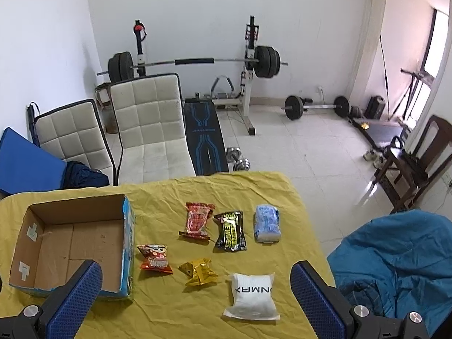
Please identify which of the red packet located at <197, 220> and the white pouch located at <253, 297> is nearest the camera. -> white pouch
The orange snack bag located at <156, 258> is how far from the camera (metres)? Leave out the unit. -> 0.516
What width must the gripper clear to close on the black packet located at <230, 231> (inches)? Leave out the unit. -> 2.7
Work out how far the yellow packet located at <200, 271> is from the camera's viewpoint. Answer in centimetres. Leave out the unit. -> 49.7
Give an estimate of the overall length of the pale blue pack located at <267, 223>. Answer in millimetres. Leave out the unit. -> 106
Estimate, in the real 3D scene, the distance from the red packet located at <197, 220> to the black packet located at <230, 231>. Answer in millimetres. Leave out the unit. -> 93
